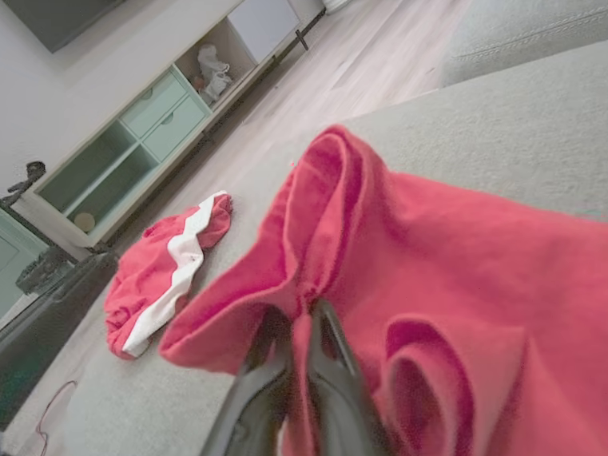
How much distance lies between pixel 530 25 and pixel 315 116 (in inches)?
53.64

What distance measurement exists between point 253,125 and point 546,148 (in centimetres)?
219.9

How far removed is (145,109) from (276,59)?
1.373m

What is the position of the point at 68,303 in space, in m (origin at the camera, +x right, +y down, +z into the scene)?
(-0.129, 0.041, 0.208)

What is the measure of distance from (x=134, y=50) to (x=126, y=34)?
3.59 inches

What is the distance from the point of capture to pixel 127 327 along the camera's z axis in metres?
0.354

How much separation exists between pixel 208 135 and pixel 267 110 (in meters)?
0.593

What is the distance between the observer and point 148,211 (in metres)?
2.365

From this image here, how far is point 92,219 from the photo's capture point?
201.1 centimetres

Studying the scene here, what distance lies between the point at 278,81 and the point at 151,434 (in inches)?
105.80

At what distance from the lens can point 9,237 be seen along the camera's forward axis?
7.632 feet

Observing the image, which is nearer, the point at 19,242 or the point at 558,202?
the point at 558,202

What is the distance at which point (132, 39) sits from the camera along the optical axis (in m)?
2.448

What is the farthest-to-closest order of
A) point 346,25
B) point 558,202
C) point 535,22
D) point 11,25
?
point 346,25, point 11,25, point 535,22, point 558,202

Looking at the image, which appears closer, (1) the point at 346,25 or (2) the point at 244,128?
(2) the point at 244,128

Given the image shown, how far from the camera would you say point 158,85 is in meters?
2.171

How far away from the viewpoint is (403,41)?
1828 mm

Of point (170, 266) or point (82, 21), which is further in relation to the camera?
point (82, 21)

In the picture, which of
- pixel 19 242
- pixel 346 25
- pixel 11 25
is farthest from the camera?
pixel 346 25

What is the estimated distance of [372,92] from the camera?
1.610 meters

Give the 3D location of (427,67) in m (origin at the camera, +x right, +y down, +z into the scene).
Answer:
(0.434, -0.563, 1.482)

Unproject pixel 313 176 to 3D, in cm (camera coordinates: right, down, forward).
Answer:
(0.3, -1.6, 12.3)

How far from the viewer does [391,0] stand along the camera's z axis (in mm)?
2495
